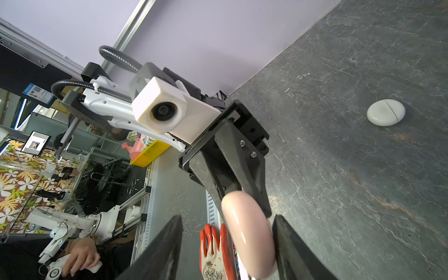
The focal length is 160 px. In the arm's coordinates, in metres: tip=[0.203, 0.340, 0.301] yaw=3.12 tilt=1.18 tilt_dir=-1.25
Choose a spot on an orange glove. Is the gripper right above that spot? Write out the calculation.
Orange glove: at (217, 266)
Going straight down, the gripper lands at: (232, 225)
Gap right in the picture ≈ -0.245 m
Gap up in the picture ≈ -0.048 m
Picture right, in the arm's axes = (cos(yaw), sin(yaw)) = (cos(3.12), sin(3.12)) = (-1.000, 0.022)
Picture up, in the arm's axes = (-sin(yaw), cos(yaw)) = (-0.022, -1.000)
Move = gap right * picture right + gap up * picture up = -0.245 * (-1.000, 0.022) + (-0.048) * (-0.022, -1.000) = (0.246, 0.043) m
Goal = tip + move = (0.203, 0.340) + (0.246, 0.043) = (0.449, 0.383) m
Length of the move = sqrt(0.246^2 + 0.043^2) = 0.250 m
Lined up (within 0.02 m)? 0.250 >= 0.02, so no
